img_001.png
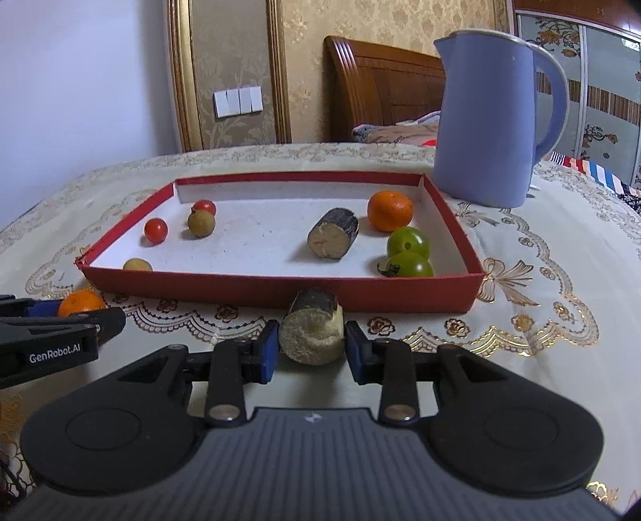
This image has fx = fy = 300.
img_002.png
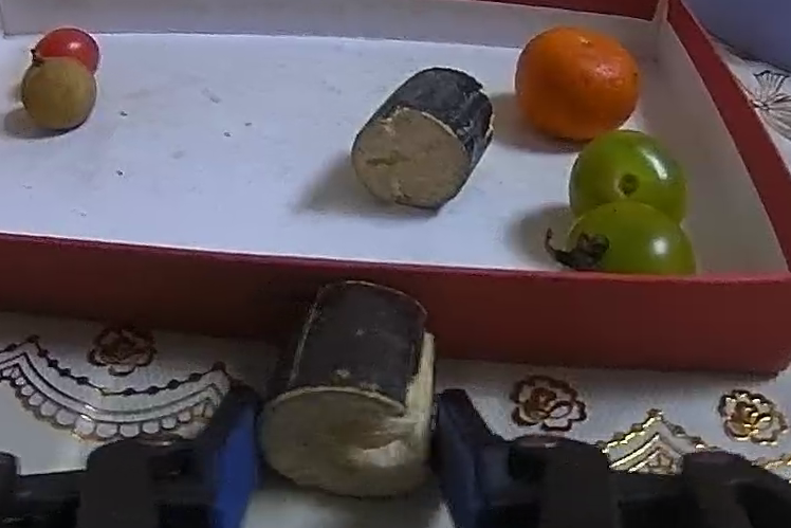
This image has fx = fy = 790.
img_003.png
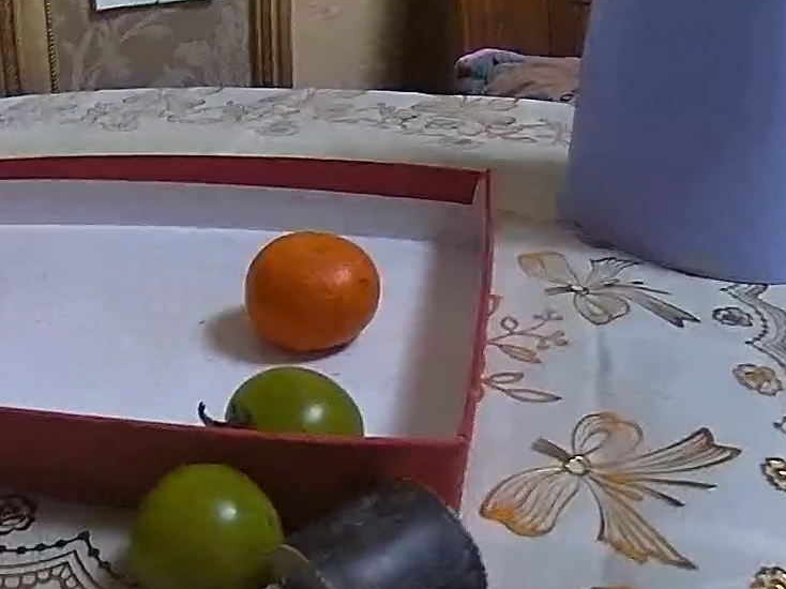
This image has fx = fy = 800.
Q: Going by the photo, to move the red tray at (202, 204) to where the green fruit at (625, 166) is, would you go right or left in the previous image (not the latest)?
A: Right.
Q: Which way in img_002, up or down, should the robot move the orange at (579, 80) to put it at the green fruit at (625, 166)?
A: Down.
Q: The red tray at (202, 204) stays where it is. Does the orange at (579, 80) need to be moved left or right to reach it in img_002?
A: Left.
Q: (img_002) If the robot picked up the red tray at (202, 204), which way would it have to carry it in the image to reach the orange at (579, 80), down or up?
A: Up.
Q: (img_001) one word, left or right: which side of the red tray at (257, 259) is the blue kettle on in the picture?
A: Right.
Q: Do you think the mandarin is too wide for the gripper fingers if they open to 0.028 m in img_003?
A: Yes.
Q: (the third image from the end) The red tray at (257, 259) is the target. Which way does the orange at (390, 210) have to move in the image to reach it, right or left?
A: Left.
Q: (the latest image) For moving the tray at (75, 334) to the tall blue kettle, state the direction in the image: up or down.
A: Up.
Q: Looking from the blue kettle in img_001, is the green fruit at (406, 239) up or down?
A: Down.
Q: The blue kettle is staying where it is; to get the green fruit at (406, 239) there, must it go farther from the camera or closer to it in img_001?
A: Farther.
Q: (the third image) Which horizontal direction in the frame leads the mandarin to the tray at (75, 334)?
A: Left.
